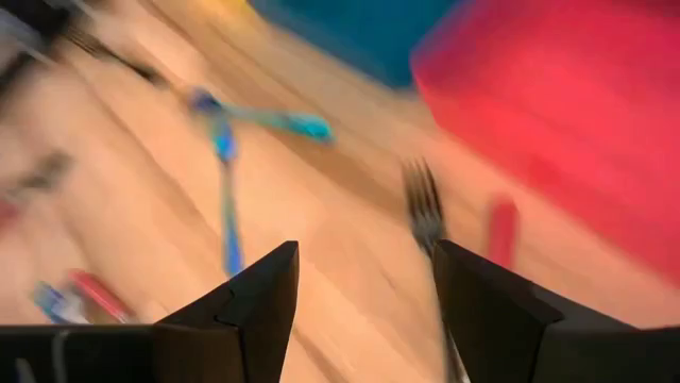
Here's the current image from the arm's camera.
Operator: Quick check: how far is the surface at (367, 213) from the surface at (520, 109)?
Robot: 15.1 centimetres
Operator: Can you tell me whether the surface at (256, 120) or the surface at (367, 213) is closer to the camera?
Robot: the surface at (367, 213)
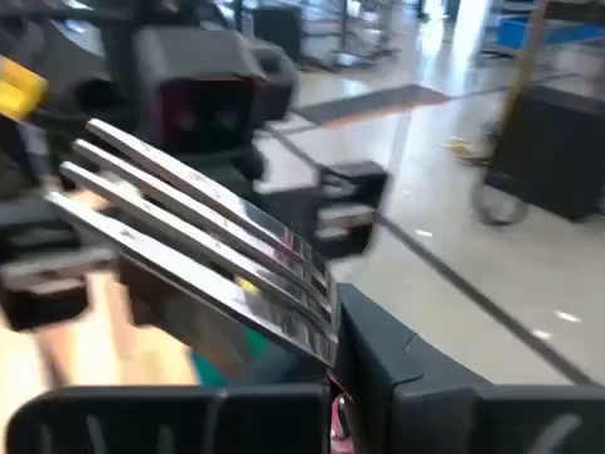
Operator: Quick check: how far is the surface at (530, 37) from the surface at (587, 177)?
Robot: 83.4 centimetres
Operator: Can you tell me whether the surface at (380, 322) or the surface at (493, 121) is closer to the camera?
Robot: the surface at (380, 322)
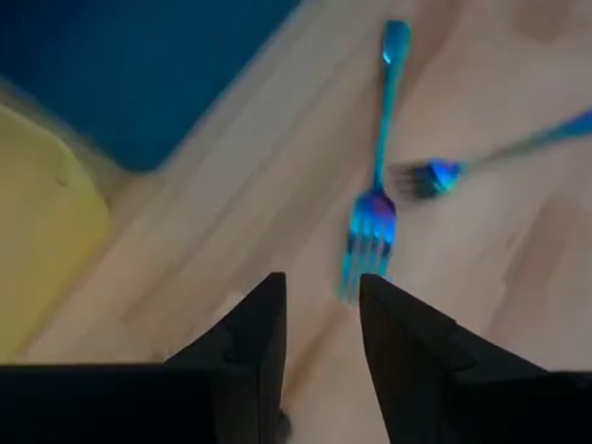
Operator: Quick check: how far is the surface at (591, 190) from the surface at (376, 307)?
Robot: 24.8 centimetres
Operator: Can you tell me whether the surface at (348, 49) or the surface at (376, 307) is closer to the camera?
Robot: the surface at (376, 307)
